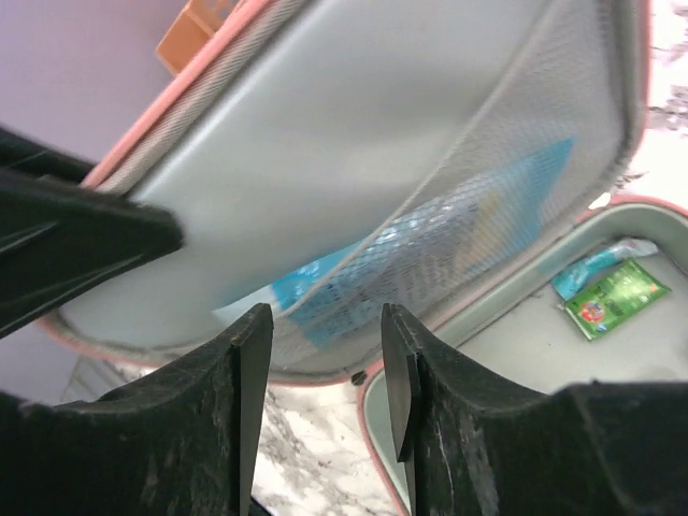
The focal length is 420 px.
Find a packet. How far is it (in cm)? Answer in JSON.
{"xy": [613, 300], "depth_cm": 29.5}
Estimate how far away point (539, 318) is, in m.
0.334
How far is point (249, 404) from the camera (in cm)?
11.2
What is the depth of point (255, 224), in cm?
15.6
